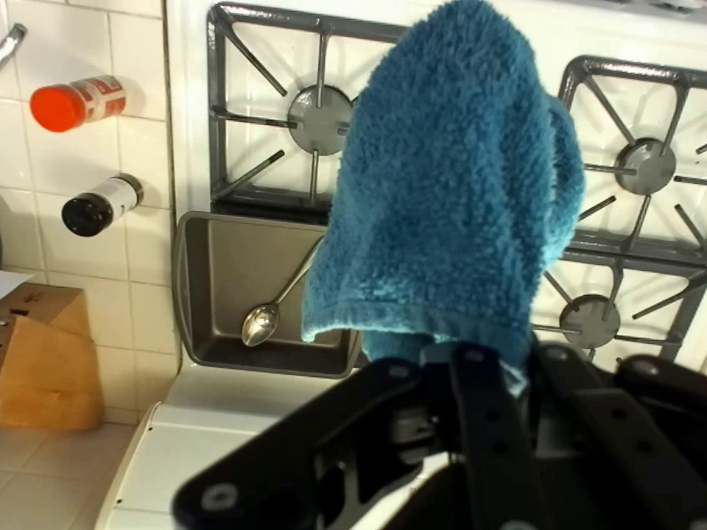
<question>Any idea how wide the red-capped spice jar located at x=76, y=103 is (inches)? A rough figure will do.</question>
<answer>2in.</answer>
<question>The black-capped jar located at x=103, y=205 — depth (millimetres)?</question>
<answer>592mm.</answer>
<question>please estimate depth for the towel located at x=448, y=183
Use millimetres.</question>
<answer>137mm.</answer>
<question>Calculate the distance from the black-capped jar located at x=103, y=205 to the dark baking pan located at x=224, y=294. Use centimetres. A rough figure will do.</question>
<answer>19cm.</answer>
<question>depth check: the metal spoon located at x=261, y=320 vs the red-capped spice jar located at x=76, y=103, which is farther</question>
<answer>The metal spoon.</answer>
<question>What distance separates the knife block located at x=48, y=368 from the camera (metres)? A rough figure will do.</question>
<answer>0.67m.</answer>
